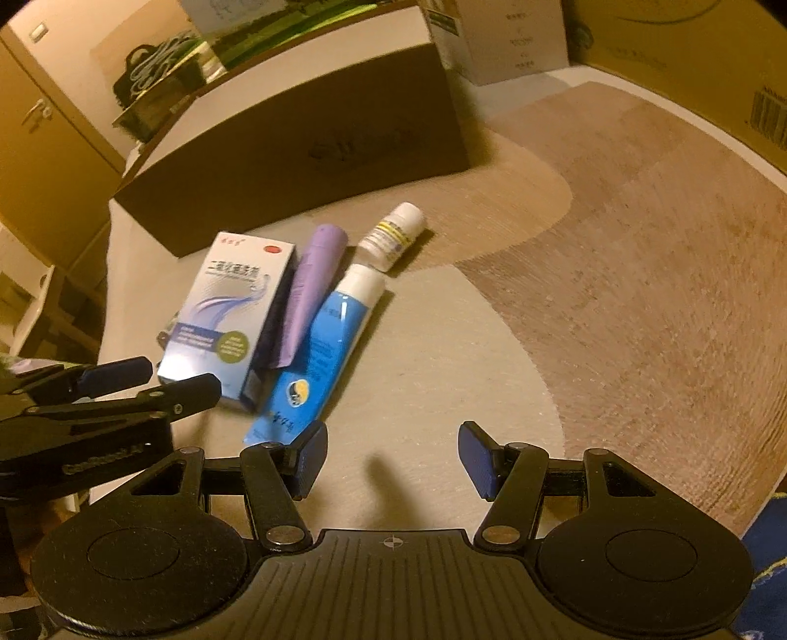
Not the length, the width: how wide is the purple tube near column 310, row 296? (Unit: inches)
0.9 inches.

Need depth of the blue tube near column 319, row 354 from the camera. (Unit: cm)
22.5 centimetres.

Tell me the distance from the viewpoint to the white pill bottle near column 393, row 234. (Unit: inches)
9.4 inches.

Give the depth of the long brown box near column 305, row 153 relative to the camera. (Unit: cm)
26.5 centimetres.

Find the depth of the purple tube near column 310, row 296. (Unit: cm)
23.8 centimetres.

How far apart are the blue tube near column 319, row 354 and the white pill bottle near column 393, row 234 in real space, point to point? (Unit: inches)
3.6 inches.

